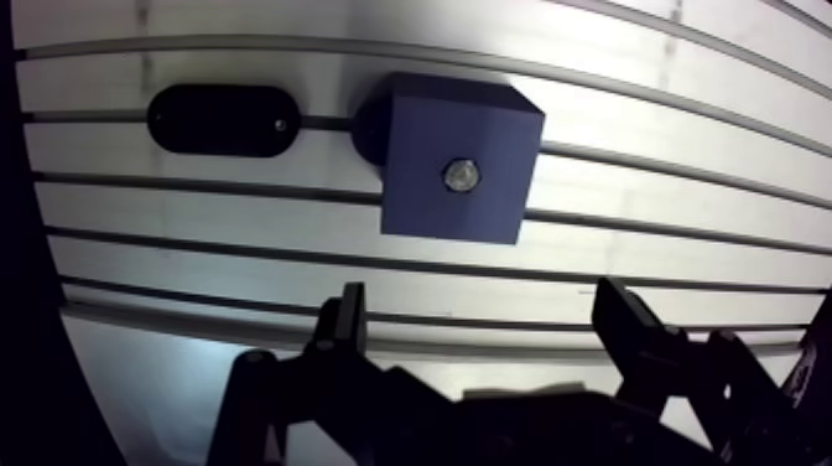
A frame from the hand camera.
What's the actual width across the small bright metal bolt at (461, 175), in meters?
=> Around 0.018 meters across.
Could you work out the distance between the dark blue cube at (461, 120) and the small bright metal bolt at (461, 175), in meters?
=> Roughly 0.028 meters in a straight line.
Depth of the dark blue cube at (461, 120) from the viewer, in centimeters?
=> Around 22.1 centimeters.
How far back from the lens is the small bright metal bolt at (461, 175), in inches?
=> It's 9.2 inches away.
